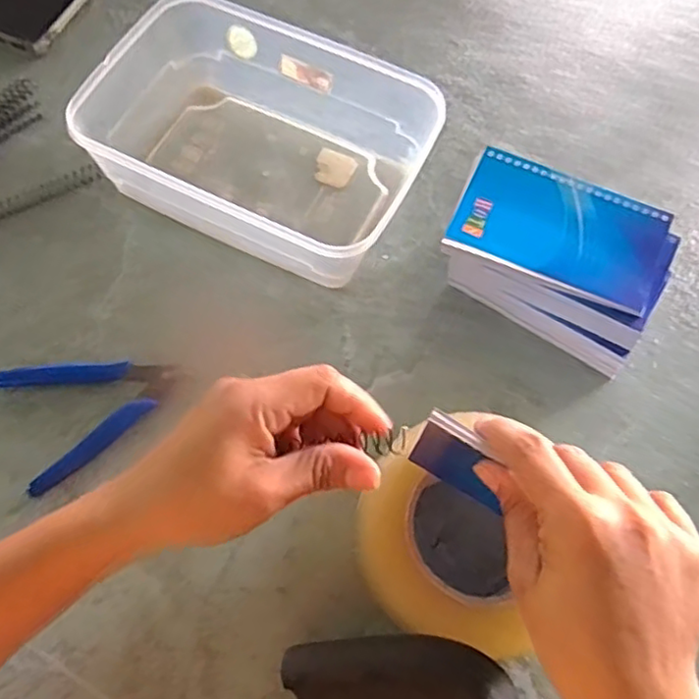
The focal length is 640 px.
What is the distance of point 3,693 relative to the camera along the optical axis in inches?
13.97

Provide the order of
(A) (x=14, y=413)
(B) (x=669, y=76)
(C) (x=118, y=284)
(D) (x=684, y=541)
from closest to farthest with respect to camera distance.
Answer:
(D) (x=684, y=541), (A) (x=14, y=413), (C) (x=118, y=284), (B) (x=669, y=76)

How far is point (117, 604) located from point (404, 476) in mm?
189

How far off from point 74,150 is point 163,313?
167mm

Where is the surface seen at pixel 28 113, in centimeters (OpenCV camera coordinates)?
(-26.2, -19.2, 52.1)

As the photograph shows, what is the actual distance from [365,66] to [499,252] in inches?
6.91

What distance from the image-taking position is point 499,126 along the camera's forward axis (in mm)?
541

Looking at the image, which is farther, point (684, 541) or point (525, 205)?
point (525, 205)

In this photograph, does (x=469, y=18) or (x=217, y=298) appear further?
(x=469, y=18)

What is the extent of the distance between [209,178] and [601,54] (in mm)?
363

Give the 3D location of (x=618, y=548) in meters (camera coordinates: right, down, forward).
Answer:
(0.098, 0.073, 0.235)

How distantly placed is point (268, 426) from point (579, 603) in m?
0.138

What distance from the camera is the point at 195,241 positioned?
18.84 inches

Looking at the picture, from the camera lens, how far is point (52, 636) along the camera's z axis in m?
0.367

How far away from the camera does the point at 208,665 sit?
36.0 centimetres

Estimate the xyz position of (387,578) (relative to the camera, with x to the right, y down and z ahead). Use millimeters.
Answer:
(20, 124, 342)

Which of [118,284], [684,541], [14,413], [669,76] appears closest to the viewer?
[684,541]

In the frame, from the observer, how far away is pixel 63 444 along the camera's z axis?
40.8 centimetres

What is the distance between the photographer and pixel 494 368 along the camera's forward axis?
44.3cm

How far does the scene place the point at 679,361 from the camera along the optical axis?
17.88 inches

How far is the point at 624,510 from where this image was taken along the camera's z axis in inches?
9.62

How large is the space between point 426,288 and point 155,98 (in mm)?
263

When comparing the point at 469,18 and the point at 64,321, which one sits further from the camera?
the point at 469,18
